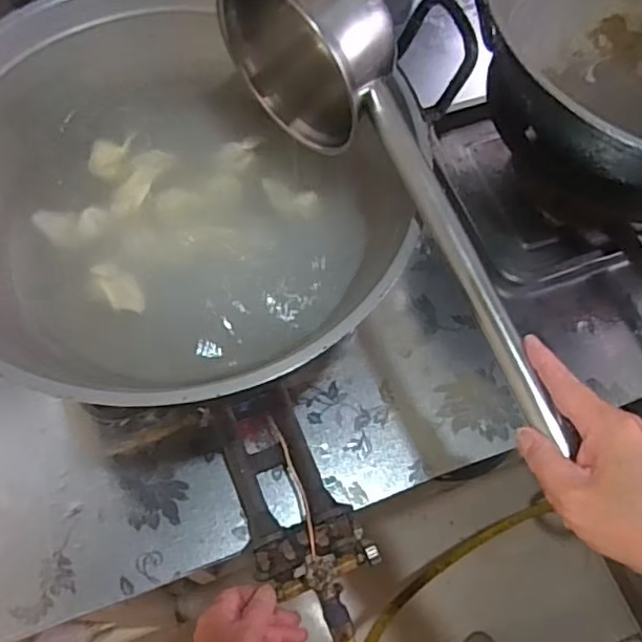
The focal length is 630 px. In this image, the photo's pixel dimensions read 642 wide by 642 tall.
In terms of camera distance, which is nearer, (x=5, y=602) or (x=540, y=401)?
(x=540, y=401)

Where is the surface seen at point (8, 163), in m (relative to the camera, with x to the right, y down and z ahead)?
(-0.266, -0.131, 0.555)

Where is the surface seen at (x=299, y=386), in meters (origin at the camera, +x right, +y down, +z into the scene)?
(-0.022, 0.072, 0.656)

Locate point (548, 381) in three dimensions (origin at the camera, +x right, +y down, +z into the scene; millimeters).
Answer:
(139, 39, 383)

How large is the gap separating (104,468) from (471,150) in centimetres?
57.4

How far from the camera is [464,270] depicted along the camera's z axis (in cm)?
42.2

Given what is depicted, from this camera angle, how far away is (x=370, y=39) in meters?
0.456

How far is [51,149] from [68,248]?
0.094m

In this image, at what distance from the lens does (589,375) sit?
68.1cm

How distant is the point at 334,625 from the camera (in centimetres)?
53.6

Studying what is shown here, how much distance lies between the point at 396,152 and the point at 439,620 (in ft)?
3.532

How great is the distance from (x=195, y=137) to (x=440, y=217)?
284 mm

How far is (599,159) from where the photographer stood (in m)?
0.574

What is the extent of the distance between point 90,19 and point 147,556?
0.482 metres

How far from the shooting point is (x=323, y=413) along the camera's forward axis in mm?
645

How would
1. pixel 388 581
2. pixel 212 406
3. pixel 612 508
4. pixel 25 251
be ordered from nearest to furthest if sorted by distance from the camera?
pixel 612 508
pixel 25 251
pixel 212 406
pixel 388 581

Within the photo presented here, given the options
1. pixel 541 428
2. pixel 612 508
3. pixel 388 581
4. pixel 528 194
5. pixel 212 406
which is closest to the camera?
pixel 612 508

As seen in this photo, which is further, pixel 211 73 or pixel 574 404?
pixel 211 73

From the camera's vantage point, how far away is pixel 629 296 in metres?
0.739

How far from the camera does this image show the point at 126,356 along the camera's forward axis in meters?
0.507

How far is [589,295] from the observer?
73.1cm

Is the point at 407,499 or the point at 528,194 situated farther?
the point at 407,499

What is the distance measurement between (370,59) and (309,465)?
1.143 feet
